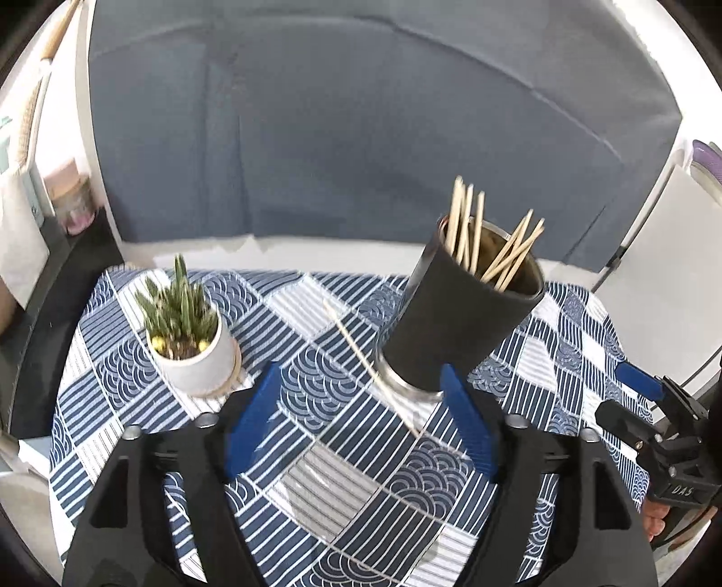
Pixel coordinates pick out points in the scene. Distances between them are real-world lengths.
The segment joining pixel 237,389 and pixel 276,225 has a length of 23.0 cm.
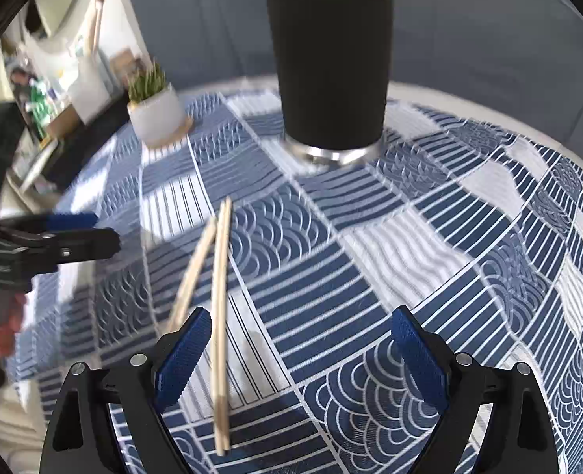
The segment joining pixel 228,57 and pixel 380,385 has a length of 53.0 cm.
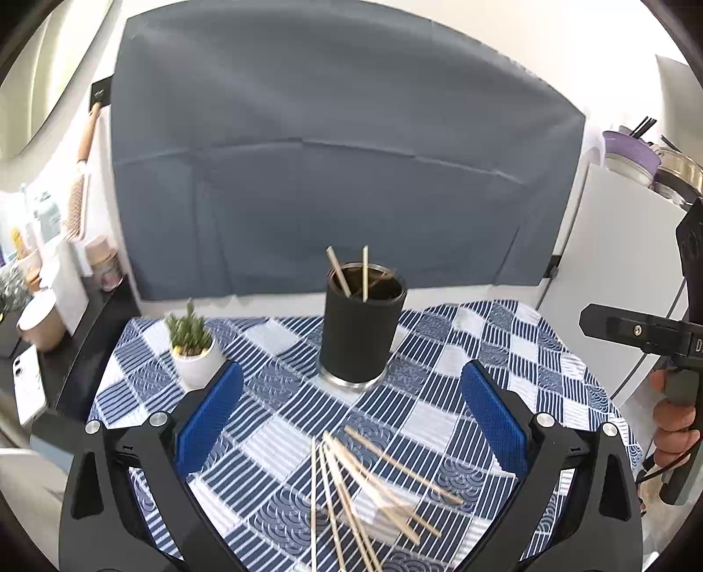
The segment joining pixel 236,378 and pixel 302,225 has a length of 41.5 cm.
